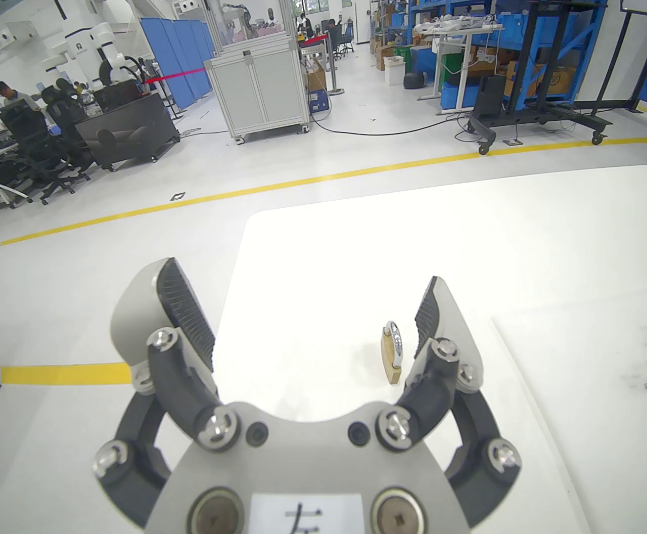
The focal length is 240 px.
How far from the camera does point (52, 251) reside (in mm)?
2075

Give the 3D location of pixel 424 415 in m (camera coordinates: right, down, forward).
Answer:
(0.031, 0.041, 0.066)

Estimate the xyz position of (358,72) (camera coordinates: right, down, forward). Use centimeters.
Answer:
(87.1, -398.1, 474.1)

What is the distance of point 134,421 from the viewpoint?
0.071m

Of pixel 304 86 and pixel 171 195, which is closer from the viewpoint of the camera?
pixel 171 195

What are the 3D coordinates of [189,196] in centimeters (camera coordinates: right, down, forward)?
(-120.2, -69.1, 228.1)

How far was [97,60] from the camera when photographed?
2690 mm

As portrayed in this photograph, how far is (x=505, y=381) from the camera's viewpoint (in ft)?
0.706

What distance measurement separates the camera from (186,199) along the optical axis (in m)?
2.233

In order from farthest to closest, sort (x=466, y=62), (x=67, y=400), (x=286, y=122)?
(x=286, y=122) > (x=466, y=62) > (x=67, y=400)

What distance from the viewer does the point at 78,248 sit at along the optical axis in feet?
6.588

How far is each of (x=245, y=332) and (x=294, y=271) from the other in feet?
0.364

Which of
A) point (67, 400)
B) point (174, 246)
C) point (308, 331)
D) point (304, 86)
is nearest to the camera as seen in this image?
point (308, 331)

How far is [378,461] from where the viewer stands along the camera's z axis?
0.181 feet

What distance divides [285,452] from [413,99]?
4023mm

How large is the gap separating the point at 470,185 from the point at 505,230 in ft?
0.416

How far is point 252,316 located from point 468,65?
3177 millimetres

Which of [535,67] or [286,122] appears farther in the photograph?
[286,122]

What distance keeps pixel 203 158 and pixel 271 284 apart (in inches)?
127.28

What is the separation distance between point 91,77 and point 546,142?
5131 millimetres

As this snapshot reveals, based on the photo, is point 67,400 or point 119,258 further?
point 119,258

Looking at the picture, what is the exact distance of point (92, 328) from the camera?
1.343 m

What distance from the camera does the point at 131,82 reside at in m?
2.926
